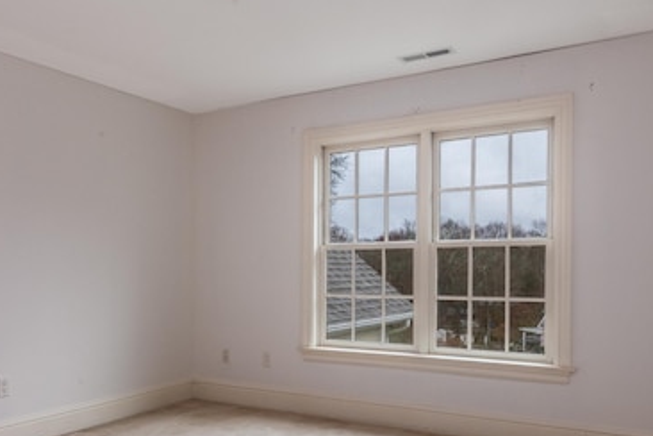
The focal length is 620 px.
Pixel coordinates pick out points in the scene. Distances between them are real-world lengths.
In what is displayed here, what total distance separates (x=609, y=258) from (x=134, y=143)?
3483mm

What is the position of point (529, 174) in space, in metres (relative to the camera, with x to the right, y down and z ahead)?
(1.34, -0.29, 4.39)

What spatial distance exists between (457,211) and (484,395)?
4.20 feet

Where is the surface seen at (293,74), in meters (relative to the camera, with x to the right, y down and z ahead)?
(-0.25, -1.04, 4.59)

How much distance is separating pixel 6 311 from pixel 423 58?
126 inches

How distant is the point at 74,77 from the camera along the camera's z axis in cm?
439

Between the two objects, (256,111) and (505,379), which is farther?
(256,111)

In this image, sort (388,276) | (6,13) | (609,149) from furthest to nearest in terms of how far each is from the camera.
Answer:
(388,276)
(609,149)
(6,13)

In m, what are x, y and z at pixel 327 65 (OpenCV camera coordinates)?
(-0.01, -1.05, 4.42)

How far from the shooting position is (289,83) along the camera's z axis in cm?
482

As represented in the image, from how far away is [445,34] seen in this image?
12.9ft

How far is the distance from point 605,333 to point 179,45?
3176 mm

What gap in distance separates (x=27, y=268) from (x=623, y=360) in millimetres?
3788

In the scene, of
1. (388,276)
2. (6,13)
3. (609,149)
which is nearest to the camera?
(6,13)

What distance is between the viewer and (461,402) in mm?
4338

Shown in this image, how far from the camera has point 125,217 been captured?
4795 mm

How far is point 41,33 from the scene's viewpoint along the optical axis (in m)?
3.66

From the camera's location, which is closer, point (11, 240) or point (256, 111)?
point (11, 240)

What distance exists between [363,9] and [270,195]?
6.69 ft

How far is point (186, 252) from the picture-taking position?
5.46 m

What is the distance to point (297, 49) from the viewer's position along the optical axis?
4073mm

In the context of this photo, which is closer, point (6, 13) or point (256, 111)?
point (6, 13)

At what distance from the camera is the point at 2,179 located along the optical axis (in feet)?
12.6
